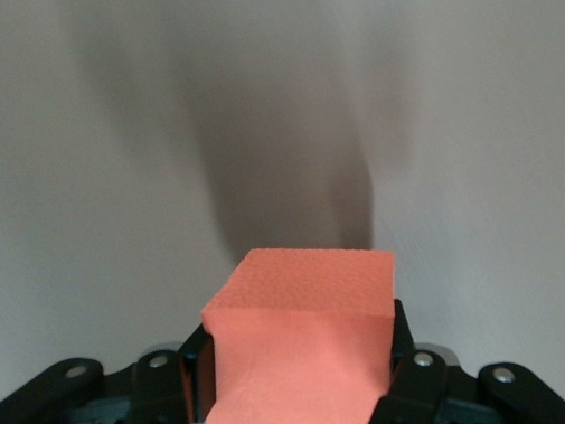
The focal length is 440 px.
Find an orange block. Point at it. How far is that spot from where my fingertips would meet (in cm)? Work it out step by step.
Where the fingertips would meet: at (308, 336), depth ≈ 16.4 cm
Orange block: at (301, 319), depth ≈ 12.6 cm
Forward = object depth − fingertip depth = 12.6 − 16.4 = -3.8 cm
Right of the fingertips ≈ 0.0 cm
Down from the fingertips ≈ -1.9 cm
Straight-line distance = √(forward² + right² + down²) = √((-3.8)² + 0.0² + (-1.9)²) = 4.2 cm
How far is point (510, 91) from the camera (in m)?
0.19
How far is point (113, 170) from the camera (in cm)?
20.2
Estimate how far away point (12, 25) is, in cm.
18.4
